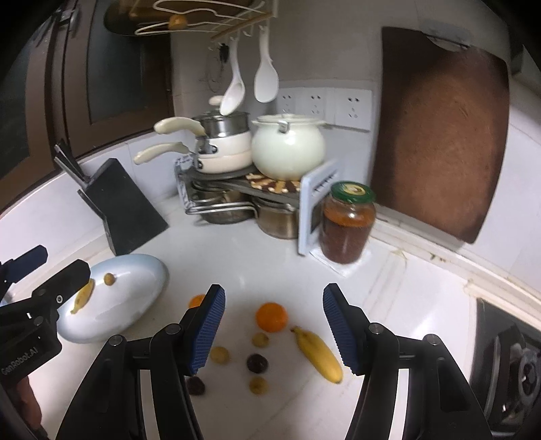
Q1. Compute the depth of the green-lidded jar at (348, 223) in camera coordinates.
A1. Roughly 33.5 cm.

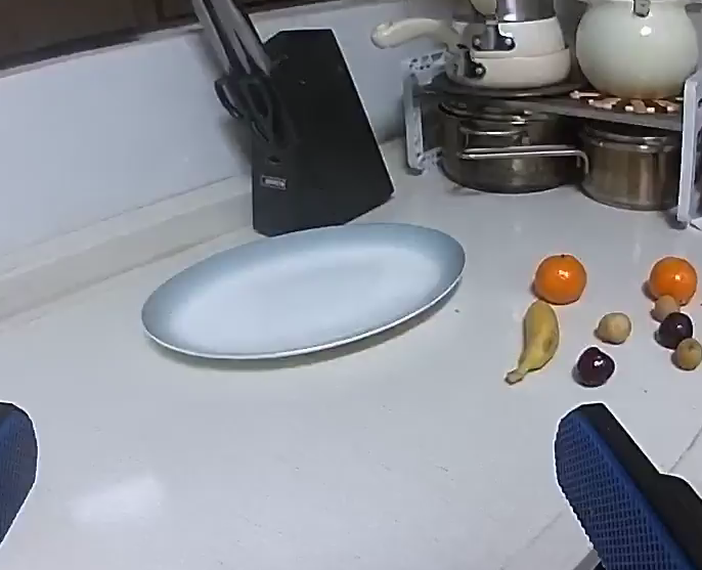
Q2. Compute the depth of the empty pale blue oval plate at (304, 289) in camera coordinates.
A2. Roughly 61.1 cm.

